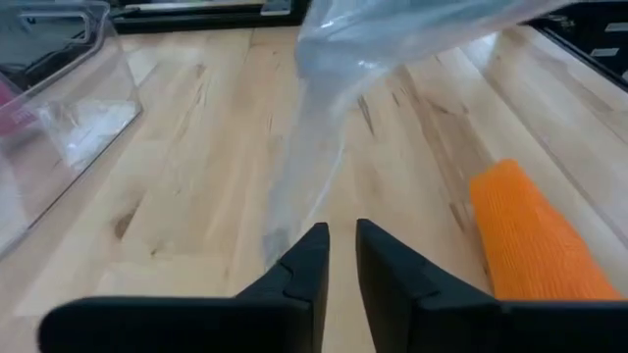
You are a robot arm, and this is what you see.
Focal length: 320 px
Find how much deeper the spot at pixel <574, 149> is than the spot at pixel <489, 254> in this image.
10 cm.
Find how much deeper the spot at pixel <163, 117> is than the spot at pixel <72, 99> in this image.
8 cm.
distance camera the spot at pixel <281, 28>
56 cm.
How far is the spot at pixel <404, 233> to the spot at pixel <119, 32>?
62 cm.
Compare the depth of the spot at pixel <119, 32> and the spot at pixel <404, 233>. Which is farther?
The spot at pixel <119, 32>.
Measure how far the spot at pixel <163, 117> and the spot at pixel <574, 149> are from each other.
42 cm.
